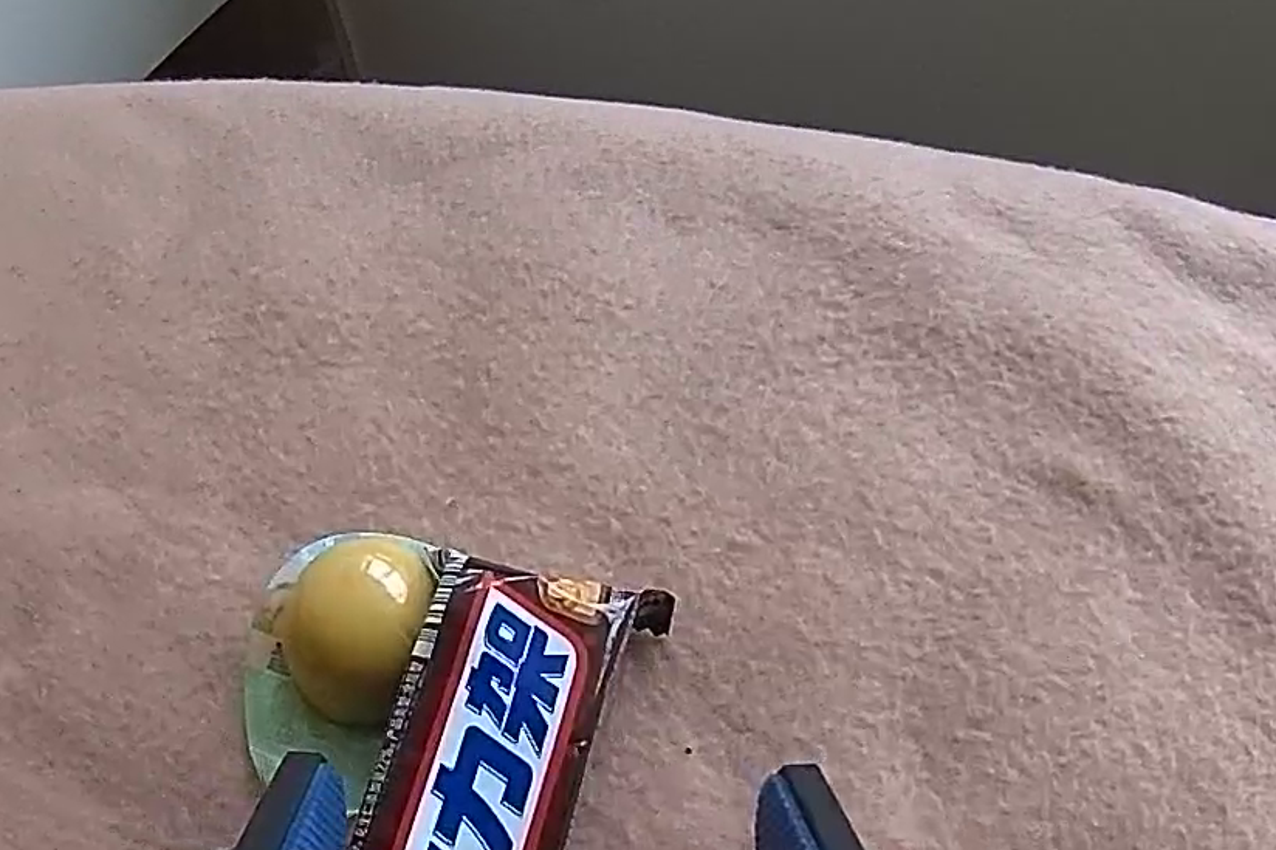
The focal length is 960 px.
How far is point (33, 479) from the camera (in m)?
0.186
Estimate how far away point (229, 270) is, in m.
0.206
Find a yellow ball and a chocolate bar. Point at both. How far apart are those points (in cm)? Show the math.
Yellow ball: pixel (349, 624), depth ~ 13.9 cm
Chocolate bar: pixel (460, 827), depth ~ 11.9 cm
Gap in the image plane ~ 3.0 cm
Depth gap = 13.9 - 11.9 = 2.0 cm
Straight-line distance = sqrt(gap in the image plane**2 + depth gap**2) = sqrt(3.0**2 + 2.0**2) = 3.6 cm
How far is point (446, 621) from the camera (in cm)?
13.3
